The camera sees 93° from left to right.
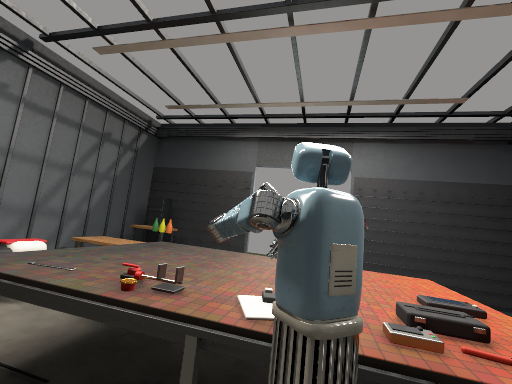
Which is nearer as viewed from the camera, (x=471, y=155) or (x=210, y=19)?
(x=210, y=19)

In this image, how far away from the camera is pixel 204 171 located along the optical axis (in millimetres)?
7168

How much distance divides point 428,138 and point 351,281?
6327 millimetres

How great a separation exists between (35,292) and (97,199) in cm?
505.0

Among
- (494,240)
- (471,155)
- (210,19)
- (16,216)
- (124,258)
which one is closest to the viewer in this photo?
(124,258)

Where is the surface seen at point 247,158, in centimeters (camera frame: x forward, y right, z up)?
(690.1, -23.9, 94.4)

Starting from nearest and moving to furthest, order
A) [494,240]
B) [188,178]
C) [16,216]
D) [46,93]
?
[16,216]
[46,93]
[494,240]
[188,178]

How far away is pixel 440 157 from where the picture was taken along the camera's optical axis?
18.682ft

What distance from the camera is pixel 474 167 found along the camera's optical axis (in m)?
5.495

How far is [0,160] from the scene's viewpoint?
158.47 inches

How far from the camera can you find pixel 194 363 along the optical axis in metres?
1.232

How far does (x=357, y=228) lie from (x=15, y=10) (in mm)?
5810

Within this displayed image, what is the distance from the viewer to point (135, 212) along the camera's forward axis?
703.1cm

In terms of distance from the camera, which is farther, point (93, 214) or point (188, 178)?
point (188, 178)

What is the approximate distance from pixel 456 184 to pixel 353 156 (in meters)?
2.282

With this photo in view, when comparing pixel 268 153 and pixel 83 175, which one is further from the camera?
pixel 268 153

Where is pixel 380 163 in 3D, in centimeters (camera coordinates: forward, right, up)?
(600.2, 305.1, 69.8)

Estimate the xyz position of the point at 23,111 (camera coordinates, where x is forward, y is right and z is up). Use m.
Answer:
(4.281, -4.063, 1.407)

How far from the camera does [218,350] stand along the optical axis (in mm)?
1251

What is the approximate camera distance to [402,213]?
5.709m

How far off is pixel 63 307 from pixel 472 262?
6.951 m

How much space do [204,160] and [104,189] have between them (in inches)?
104.69

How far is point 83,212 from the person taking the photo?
18.026 feet
